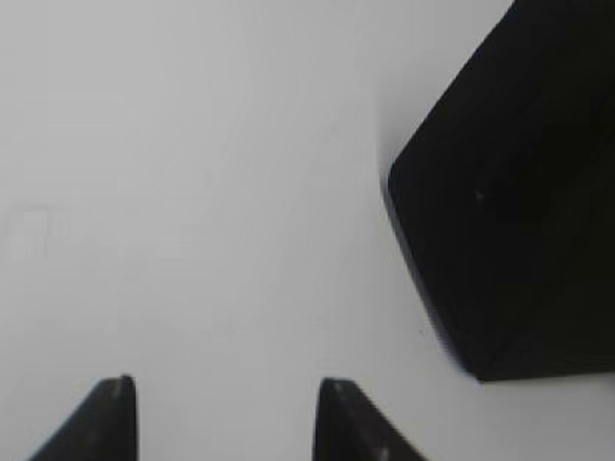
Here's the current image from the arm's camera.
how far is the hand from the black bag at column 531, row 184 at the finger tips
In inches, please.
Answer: 9.7 inches
